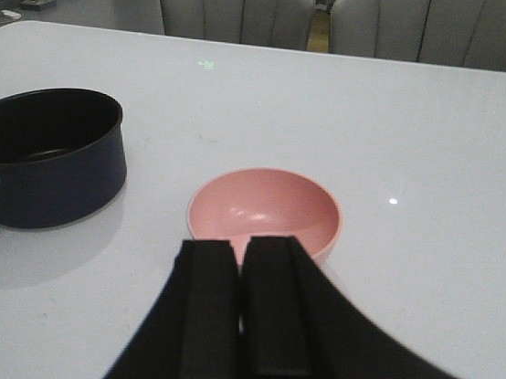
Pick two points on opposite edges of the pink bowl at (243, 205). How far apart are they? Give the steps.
Actual size ≈ 13.1 cm
Edges: (187, 216), (341, 216)
Size in the image = 341 - 187 = 154 px
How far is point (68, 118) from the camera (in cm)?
56.4
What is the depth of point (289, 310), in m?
0.09
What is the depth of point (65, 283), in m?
0.40
